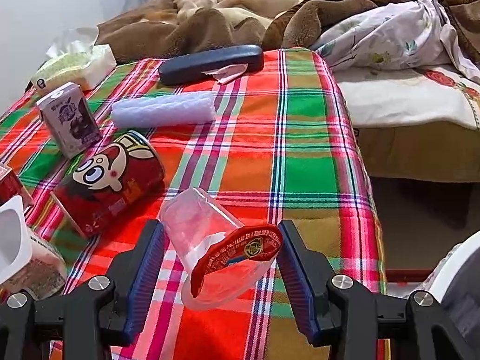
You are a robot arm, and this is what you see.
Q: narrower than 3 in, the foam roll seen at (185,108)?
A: Yes
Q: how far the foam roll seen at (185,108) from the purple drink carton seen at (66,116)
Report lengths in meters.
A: 0.128 m
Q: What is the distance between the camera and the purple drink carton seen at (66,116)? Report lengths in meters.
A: 0.271 m
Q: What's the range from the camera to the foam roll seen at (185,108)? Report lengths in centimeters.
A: 28.0 cm
